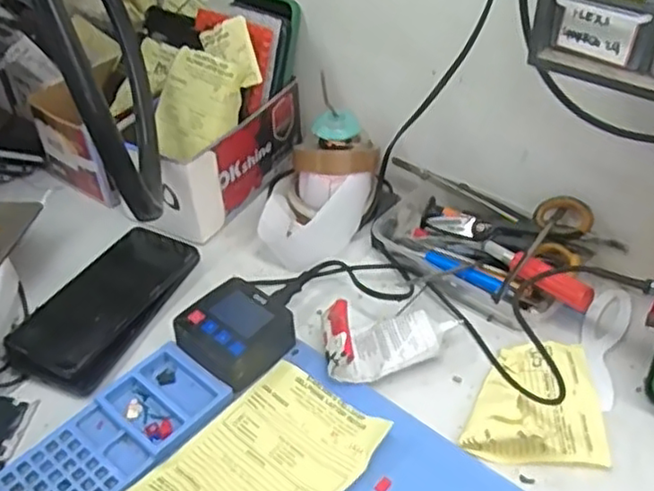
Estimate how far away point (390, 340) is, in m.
0.48
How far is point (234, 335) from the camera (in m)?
0.49
